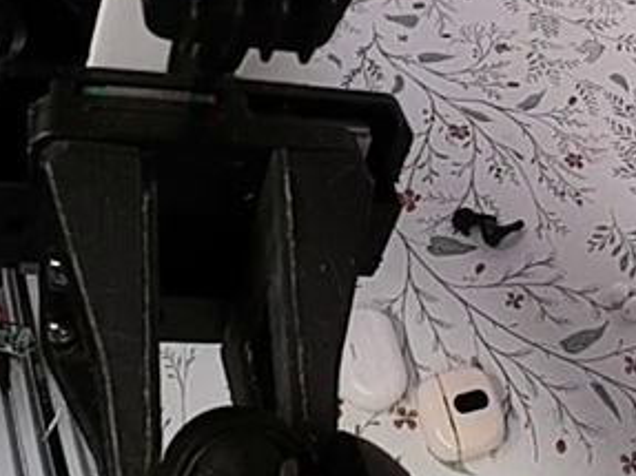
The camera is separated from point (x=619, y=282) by 18 in.
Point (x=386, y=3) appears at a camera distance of 27 in.
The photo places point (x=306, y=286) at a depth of 6 in.
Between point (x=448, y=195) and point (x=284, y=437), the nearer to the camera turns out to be point (x=284, y=437).
